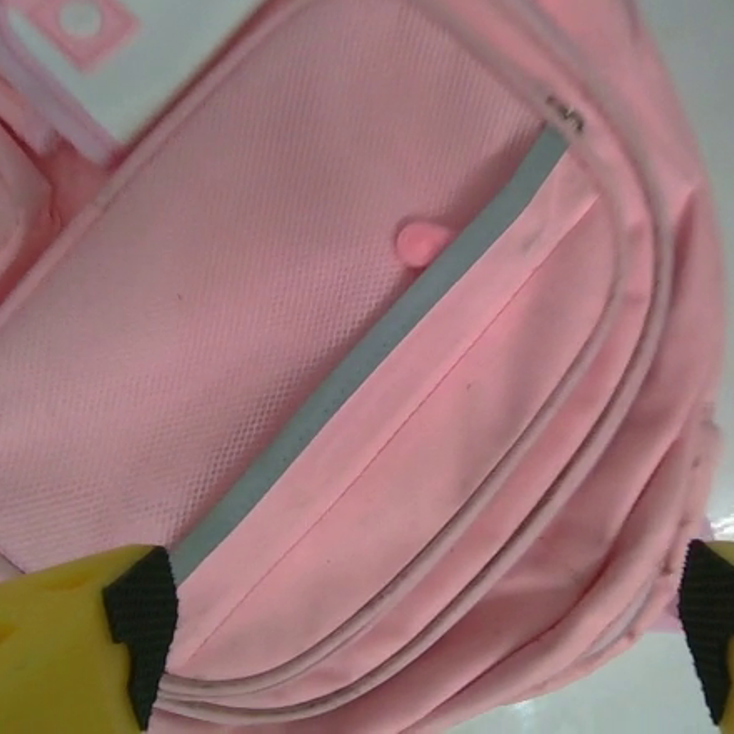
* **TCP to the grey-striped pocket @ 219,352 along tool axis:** 0.111 meters
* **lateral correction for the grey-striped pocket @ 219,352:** left
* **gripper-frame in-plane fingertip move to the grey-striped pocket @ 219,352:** 0.064 meters left / 0.022 meters down
